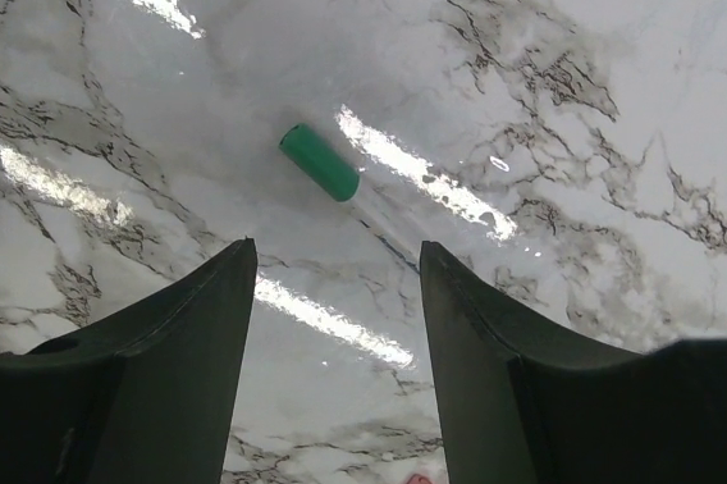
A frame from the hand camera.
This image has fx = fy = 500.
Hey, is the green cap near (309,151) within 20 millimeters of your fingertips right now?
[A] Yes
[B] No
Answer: B
